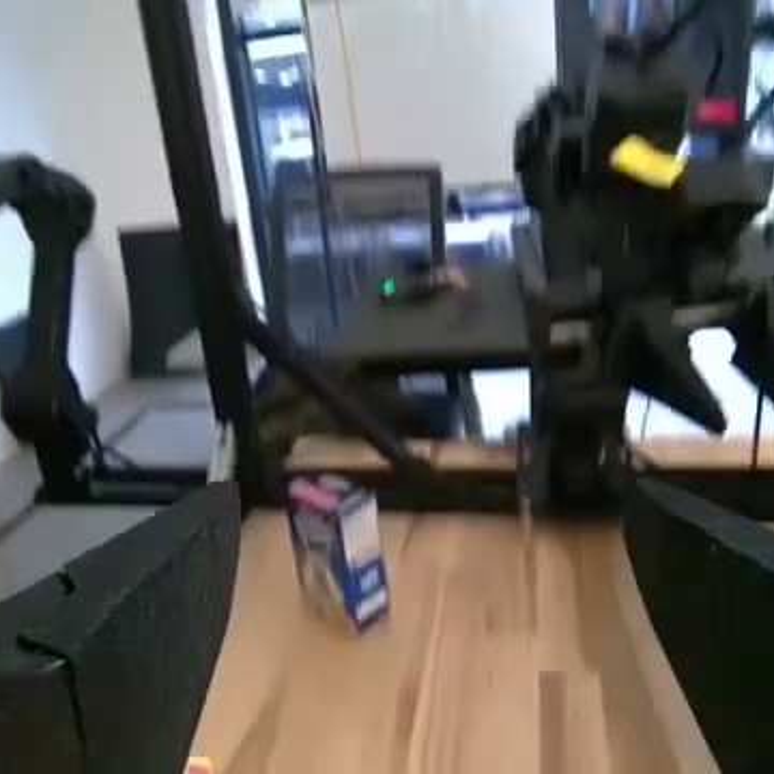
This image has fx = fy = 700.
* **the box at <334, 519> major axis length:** 5.2 inches
